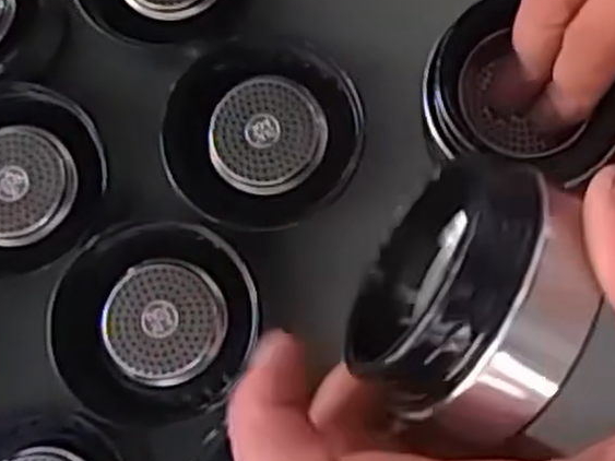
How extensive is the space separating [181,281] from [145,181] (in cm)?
5.0

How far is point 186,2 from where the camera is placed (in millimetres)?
300

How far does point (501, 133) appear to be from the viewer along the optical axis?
28.8 centimetres

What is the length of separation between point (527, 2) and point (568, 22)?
0.01 m

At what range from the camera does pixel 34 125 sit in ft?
1.00

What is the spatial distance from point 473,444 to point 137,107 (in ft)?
0.64

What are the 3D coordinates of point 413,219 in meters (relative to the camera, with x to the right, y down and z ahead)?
(0.029, -0.003, 0.229)

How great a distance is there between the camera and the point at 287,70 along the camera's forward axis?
305 mm

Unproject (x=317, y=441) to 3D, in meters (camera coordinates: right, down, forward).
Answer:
(0.003, 0.045, 0.184)

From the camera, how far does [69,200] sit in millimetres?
304

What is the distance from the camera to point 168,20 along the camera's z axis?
30.4 cm

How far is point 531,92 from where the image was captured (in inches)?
10.66

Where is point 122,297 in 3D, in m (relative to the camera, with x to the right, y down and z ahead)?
(-0.060, 0.022, 0.292)

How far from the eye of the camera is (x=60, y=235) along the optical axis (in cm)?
30.4

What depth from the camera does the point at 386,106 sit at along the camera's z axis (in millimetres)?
310
